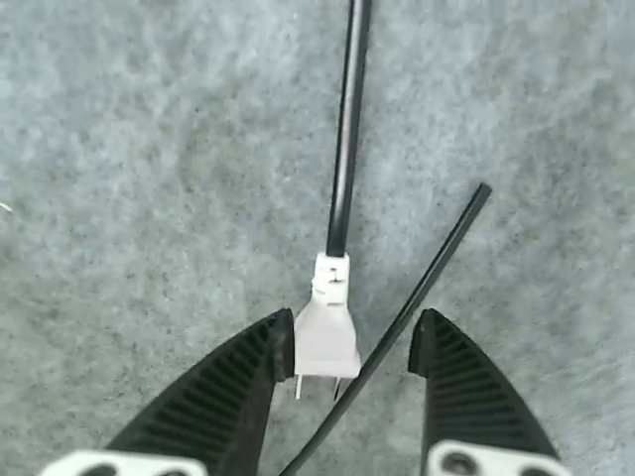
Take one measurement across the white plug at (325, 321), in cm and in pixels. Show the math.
True size ≈ 3.9 cm
Edges: (323, 253), (328, 376)
Size in pixels = sqrt((328 - 323)^2 + (376 - 253)^2) = 123 px
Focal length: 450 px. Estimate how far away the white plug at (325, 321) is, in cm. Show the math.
Distance = focal length * true size / size in pixels = 450 * 3.9 / 123 = 14.3 cm
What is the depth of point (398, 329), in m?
0.152
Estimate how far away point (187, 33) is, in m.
0.112
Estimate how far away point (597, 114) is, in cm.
13.4
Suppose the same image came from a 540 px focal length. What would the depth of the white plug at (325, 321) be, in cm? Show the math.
Distance = focal length * true size / size in pixels = 540 * 3.9 / 123 = 17.1 cm
